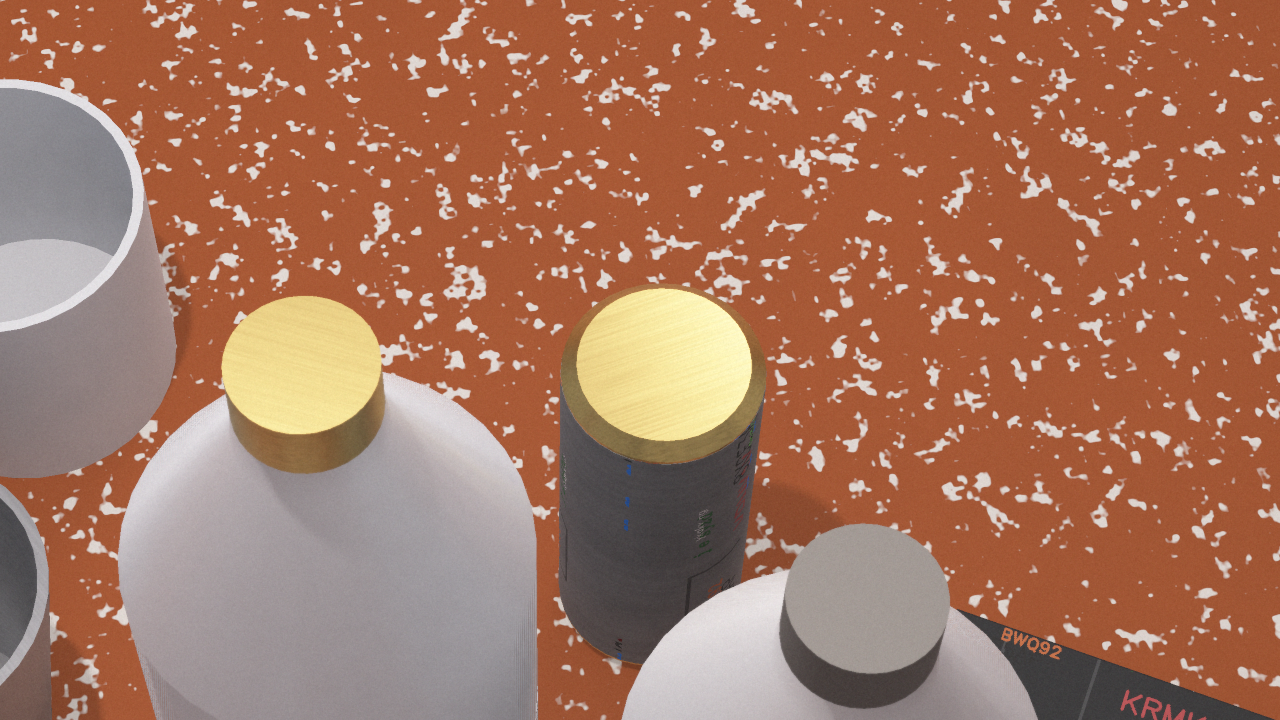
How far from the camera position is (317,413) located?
0.564m

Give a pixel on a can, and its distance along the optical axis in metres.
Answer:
(654,462), 0.766 metres

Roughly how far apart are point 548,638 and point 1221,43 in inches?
12.11

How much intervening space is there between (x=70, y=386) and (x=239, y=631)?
0.279 metres

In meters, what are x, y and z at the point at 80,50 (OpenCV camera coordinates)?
(-0.182, -0.100, 0.982)

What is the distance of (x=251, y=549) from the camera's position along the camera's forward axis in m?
0.593

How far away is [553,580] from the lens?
35.12 inches

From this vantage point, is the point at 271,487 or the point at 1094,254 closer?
the point at 271,487

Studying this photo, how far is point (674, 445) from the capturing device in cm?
76.5

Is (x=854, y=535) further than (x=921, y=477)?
No

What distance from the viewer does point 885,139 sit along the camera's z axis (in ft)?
3.192

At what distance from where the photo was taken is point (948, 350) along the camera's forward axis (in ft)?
3.066

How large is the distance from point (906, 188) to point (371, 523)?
40.7 cm

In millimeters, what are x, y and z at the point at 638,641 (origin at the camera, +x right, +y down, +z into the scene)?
(0, 80, 861)

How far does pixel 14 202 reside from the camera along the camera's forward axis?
3.024 feet

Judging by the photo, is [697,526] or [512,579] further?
[697,526]

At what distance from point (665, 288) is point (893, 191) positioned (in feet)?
0.639

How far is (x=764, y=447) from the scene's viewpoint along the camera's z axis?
36.06 inches
